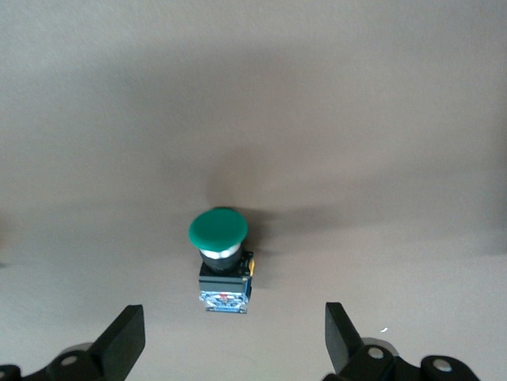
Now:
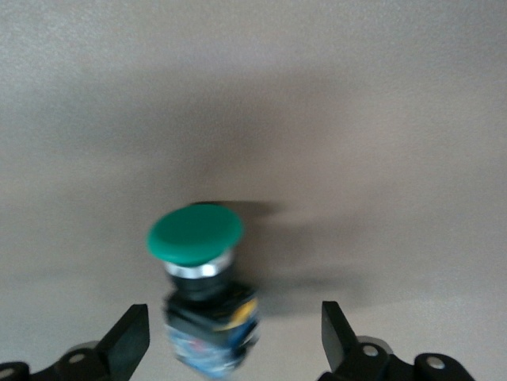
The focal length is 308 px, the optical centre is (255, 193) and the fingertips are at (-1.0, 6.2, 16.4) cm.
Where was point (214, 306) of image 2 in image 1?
[230, 272]
